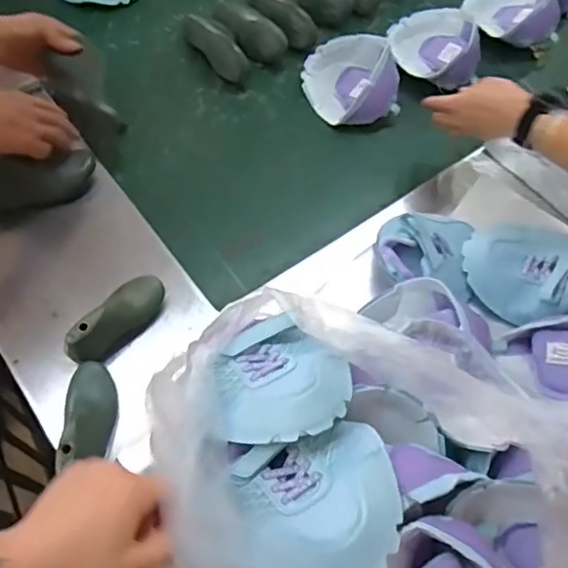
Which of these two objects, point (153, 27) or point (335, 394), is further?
point (153, 27)

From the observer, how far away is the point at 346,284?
760 mm

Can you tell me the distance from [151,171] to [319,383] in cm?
51.2

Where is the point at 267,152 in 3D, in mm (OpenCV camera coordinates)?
(-27, -212, 914)

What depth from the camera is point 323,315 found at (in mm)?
524

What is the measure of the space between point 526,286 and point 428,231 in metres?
0.138

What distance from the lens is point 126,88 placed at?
35.54 inches

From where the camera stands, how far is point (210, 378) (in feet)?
1.553

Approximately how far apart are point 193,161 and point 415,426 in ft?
1.815

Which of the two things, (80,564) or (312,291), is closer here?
(80,564)

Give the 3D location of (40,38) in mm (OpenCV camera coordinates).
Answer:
(-339, -341, 782)

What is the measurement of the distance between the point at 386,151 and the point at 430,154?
81 millimetres

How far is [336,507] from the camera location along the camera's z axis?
399 millimetres

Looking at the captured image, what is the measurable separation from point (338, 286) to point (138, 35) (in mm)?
592

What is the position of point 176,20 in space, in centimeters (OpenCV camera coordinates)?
(-19.3, -47.1, 101.7)

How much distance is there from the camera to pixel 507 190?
2.648 ft

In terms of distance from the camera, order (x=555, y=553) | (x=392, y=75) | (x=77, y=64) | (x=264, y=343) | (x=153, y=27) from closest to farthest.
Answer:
(x=555, y=553), (x=264, y=343), (x=77, y=64), (x=392, y=75), (x=153, y=27)

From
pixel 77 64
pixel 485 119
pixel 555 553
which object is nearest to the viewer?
pixel 555 553

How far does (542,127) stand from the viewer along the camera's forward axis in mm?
660

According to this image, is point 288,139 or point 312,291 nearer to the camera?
point 312,291

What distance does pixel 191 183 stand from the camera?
0.869 metres

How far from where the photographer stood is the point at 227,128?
0.900 meters

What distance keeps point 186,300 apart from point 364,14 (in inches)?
25.99
